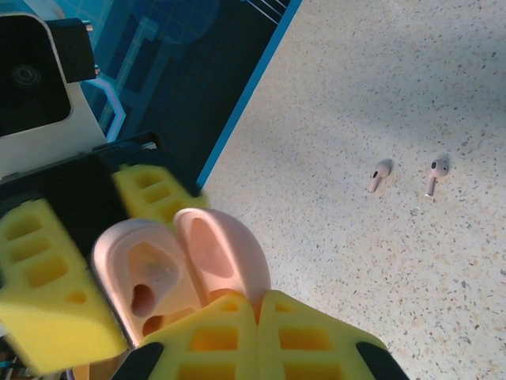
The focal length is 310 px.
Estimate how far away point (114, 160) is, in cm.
13.9
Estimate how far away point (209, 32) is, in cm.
64.2
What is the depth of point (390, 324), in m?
0.264
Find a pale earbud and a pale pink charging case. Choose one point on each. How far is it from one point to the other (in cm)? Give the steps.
Pale earbud: pixel (382, 170), depth ≈ 31.1 cm
Pale pink charging case: pixel (159, 276), depth ≈ 9.0 cm
Gap across the image ≈ 16.3 cm
Depth gap = 31.1 - 9.0 = 22.1 cm
Straight-line distance = √(gap across the image² + depth gap²) = √(16.3² + 22.1²) = 27.5 cm
